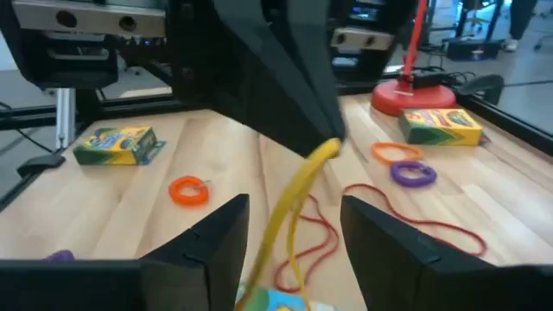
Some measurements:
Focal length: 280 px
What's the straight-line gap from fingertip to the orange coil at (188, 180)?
Roughly 29.0 cm
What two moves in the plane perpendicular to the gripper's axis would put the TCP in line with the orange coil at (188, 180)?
12.5 cm to the left, 10.5 cm down
